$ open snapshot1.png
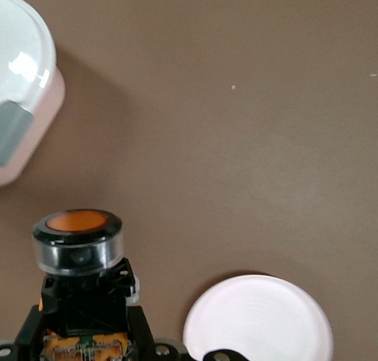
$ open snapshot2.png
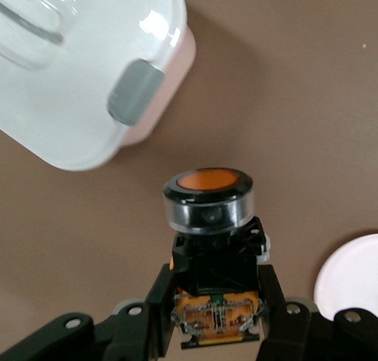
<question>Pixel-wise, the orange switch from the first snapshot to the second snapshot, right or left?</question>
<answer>Right</answer>
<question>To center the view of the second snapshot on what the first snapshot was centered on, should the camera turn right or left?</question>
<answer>Right</answer>
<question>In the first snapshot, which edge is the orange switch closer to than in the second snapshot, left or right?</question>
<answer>Left</answer>
